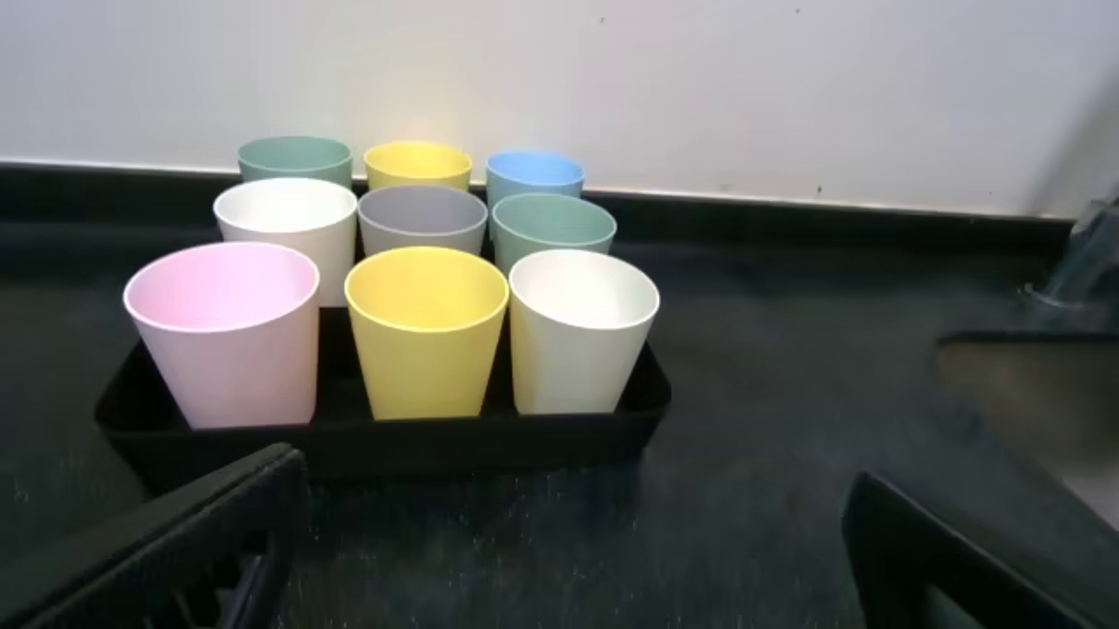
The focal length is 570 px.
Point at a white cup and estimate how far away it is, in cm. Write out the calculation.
Position in the image: (584, 304)
Edge pixels: (583, 250), (583, 411)
Size in the image = 411 - 250 = 161 px
Real size: about 8.4 cm
Depth = focal length * real size / size in the image = 570 * 8.4 / 161 = 29.7 cm
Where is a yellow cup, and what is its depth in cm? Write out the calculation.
Position in the image: (425, 290)
Edge pixels: (425, 246), (431, 416)
Size in the image = sqrt((431 - 425)^2 + (416 - 246)^2) = 170 px
Real size: about 8.3 cm
Depth = focal length * real size / size in the image = 570 * 8.3 / 170 = 27.8 cm
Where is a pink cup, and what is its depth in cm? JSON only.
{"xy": [219, 299], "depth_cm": 26.7}
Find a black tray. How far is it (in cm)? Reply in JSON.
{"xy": [355, 446], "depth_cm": 25.8}
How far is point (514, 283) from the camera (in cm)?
28.1
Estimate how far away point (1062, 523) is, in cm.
30.4
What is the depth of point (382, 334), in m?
0.232
